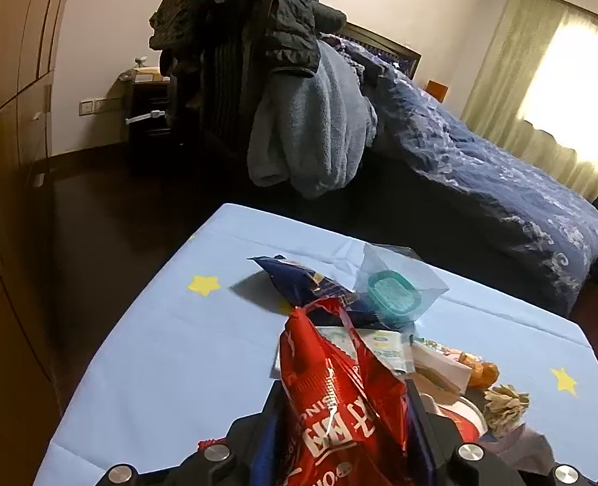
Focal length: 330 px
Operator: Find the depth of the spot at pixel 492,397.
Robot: 191 mm
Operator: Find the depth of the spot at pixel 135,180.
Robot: 1579 mm
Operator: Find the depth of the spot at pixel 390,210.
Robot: 849 mm
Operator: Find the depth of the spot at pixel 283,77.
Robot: 595 mm
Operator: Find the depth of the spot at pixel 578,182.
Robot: 2200 mm
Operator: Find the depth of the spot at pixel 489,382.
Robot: 222 mm
